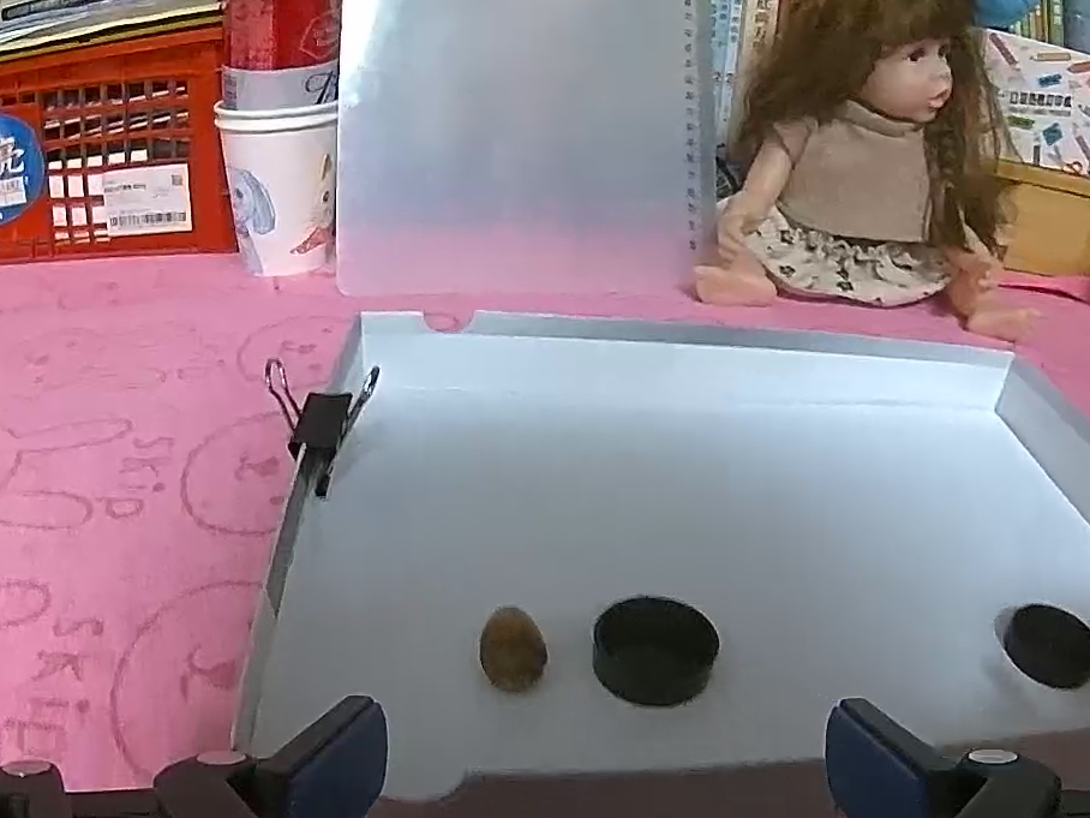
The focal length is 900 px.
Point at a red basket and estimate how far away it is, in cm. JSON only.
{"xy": [126, 109], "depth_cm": 45.2}
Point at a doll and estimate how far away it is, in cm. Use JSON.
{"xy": [873, 131], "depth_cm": 48.9}
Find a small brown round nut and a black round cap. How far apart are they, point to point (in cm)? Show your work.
Small brown round nut: pixel (513, 657), depth ≈ 22.7 cm
Black round cap: pixel (653, 651), depth ≈ 23.5 cm
Difference across the image ≈ 3.6 cm
Depth difference = 23.5 - 22.7 = 0.8 cm
Total distance = √(difference across the image² + depth difference²) = √(3.6² + 0.8²) = 3.7 cm
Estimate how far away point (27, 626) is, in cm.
22.5
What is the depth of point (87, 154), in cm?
46.3
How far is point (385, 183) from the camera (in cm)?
46.0
